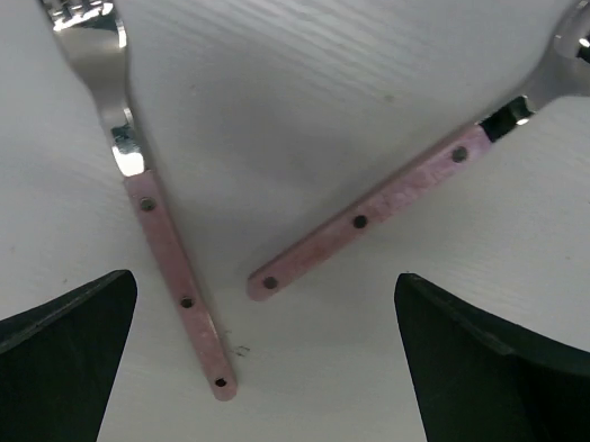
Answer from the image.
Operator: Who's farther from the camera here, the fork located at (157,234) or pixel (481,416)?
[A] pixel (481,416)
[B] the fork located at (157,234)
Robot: B
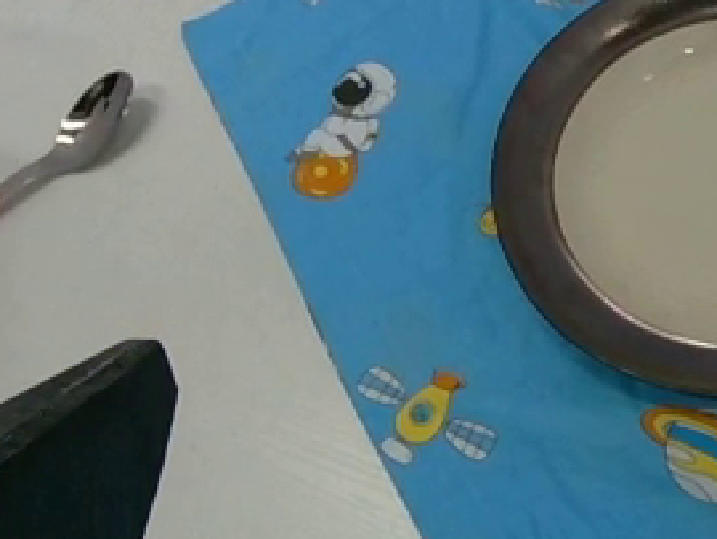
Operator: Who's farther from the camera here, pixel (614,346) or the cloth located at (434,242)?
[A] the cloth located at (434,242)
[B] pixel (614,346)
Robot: A
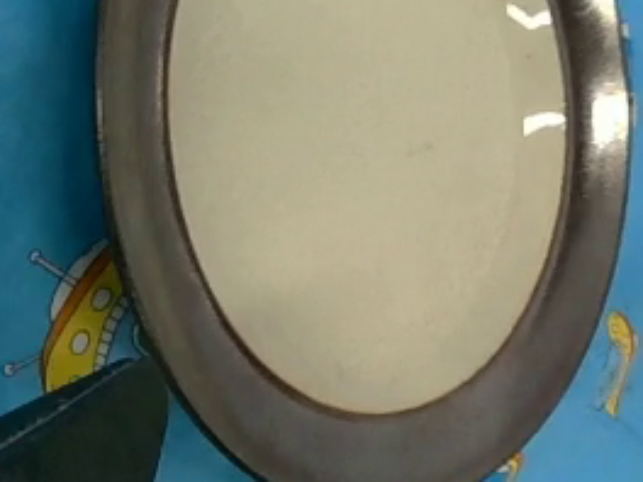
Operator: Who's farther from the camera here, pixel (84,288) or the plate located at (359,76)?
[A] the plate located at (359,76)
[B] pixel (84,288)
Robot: A
